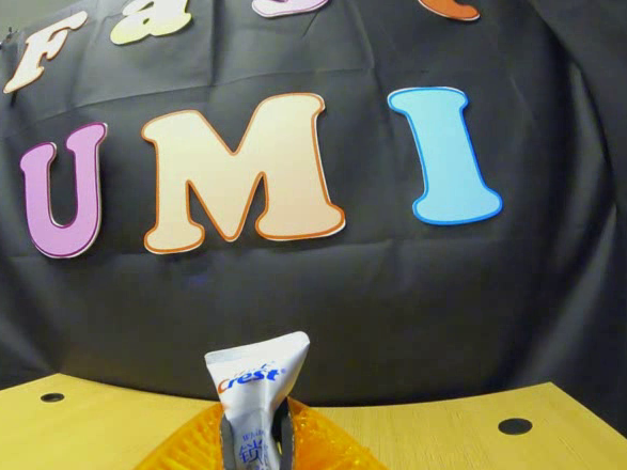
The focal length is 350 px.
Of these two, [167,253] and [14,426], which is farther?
[167,253]

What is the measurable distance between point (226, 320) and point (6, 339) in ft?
2.066

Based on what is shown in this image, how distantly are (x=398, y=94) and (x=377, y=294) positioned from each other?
426 millimetres

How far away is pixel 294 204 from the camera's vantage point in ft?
1.951

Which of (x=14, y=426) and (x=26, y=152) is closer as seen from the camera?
(x=14, y=426)

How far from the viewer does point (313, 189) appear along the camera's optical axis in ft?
1.954

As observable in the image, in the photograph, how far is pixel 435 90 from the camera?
0.592 meters

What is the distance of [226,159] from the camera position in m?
0.606

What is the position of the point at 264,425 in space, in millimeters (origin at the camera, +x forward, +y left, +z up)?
(104, 15, -77)

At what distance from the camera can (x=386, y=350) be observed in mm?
566

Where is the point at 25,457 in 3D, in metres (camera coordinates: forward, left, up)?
(0.233, 0.375, -0.343)

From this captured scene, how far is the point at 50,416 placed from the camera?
373 mm

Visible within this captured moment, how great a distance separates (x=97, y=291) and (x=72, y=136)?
1.335 feet

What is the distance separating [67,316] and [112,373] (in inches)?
6.96

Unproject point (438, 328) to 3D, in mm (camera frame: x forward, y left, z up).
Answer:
(562, -228, -182)

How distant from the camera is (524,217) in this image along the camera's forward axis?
0.554m

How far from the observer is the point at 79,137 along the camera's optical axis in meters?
0.600

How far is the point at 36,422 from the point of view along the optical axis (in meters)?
0.339

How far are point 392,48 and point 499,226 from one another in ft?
1.492

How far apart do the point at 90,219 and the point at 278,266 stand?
0.399m
